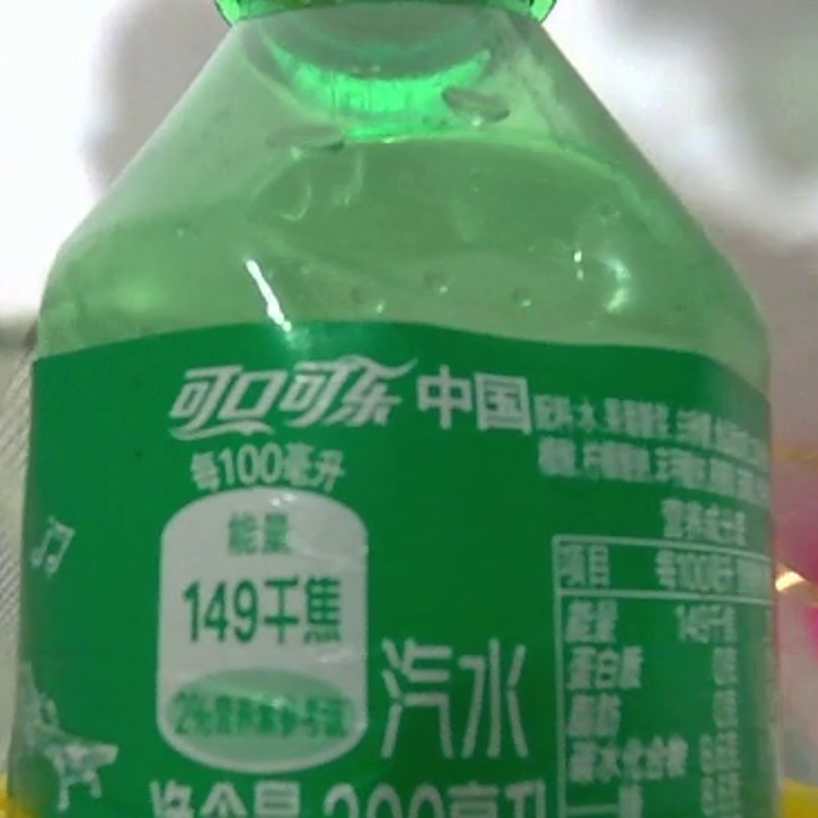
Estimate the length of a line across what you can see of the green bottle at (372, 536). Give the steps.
Physical span ≈ 6.1 cm
Opposite edges: (25, 536), (769, 536)
Span in the image = 769 - 25 = 744 px
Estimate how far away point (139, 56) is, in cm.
28.0
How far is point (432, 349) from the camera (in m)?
0.061
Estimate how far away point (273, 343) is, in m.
0.060
